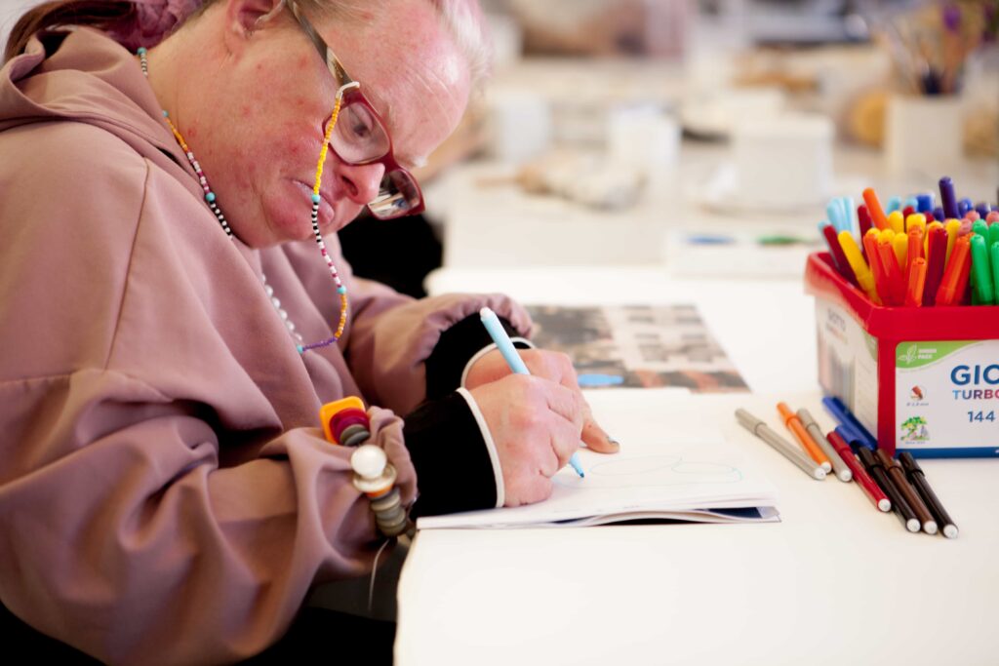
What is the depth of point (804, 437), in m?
1.12
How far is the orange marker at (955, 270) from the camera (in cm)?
102.2
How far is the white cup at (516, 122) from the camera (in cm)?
292.4
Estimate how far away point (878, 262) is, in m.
1.05
